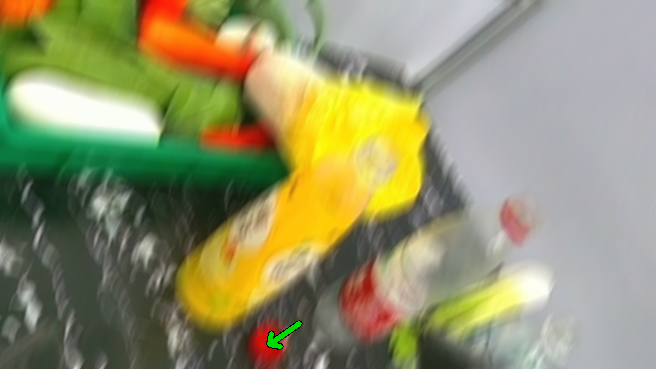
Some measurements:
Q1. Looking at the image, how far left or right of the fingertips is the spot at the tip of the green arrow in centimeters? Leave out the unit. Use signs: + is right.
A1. 2.4

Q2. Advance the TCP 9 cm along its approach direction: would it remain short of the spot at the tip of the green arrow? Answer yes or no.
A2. yes

